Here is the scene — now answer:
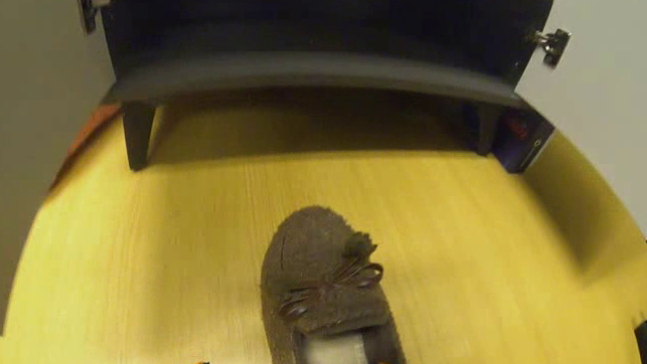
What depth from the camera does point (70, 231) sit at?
236mm

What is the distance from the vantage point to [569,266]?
283 mm

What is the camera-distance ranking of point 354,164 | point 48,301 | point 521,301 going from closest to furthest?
point 48,301 → point 521,301 → point 354,164

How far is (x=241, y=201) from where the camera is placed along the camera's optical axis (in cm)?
28.7

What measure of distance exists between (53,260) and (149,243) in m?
0.104

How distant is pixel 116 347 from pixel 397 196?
0.296 m

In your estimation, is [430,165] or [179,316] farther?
[430,165]

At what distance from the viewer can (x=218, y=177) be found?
0.305 meters

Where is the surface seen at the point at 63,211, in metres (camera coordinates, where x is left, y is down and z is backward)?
(0.264, 0.020, -0.251)

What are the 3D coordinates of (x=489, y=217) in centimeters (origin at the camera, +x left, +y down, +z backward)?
(-18.1, 3.6, -31.6)

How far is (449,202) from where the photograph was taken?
32.2cm

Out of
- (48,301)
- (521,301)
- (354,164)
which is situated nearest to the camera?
(48,301)

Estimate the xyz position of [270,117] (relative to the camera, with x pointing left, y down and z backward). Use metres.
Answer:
(0.063, -0.092, -0.387)

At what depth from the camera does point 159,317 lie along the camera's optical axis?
0.641ft

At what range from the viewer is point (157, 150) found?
1.071 feet

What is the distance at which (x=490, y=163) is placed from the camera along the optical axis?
388 millimetres

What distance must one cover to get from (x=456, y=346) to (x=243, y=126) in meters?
0.337

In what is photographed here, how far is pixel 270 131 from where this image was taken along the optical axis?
14.43 inches

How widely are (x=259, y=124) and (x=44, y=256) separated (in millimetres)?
287

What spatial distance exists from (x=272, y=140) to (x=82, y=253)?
238 millimetres

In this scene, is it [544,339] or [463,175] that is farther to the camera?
[463,175]

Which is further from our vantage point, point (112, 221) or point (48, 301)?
point (112, 221)

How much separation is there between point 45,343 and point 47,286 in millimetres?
61
